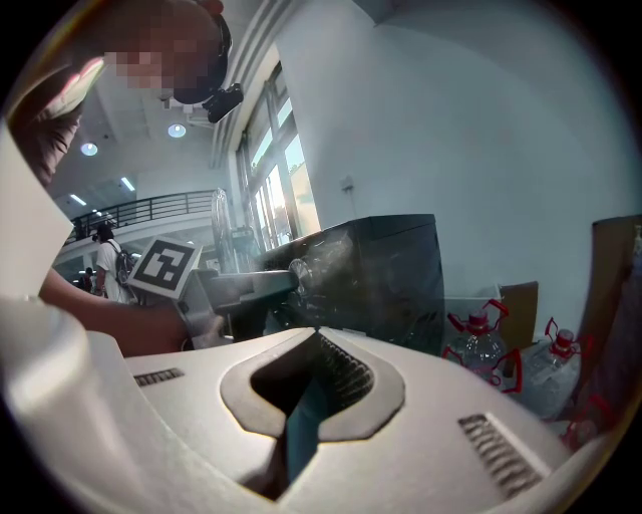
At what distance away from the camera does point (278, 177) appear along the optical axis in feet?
7.735

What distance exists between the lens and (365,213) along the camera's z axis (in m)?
0.984

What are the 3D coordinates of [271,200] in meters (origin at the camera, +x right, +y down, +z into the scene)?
(-0.983, -1.052, 2.717)

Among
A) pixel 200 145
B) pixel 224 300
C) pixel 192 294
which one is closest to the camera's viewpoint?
pixel 192 294

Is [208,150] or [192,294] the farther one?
[208,150]

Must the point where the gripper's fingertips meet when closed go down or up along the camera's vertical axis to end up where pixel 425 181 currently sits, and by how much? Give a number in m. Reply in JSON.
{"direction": "up", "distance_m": 0.441}

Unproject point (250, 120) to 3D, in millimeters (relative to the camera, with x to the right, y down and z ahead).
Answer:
(-1948, -3609, 3040)

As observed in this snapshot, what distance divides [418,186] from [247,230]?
3.909 ft

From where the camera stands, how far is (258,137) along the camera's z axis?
2.832m

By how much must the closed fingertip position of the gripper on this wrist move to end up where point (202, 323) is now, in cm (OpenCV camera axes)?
(-11.5, 1.6, 1.5)

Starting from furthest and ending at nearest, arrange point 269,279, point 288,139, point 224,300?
point 288,139
point 269,279
point 224,300

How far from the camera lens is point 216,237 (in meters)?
1.062

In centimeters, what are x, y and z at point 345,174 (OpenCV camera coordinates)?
(16.4, -59.0, 101.8)

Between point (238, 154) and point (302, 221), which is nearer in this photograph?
point (302, 221)

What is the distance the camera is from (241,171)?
159.19 inches

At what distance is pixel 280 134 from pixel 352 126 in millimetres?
1703

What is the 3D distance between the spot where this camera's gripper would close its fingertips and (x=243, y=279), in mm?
105

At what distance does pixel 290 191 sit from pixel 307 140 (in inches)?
41.57

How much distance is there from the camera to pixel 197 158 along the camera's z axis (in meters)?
4.027

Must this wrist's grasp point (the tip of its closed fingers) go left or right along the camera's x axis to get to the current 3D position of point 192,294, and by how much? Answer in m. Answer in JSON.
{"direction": "left", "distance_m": 0.123}

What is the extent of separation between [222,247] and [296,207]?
1.353 metres

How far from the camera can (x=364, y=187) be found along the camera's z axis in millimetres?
936

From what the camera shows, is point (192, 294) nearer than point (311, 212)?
Yes

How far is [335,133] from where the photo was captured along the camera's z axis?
0.972 m

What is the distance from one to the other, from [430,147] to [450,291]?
2.537 ft

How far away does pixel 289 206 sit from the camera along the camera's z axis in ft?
7.285

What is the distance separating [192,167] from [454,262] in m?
7.072
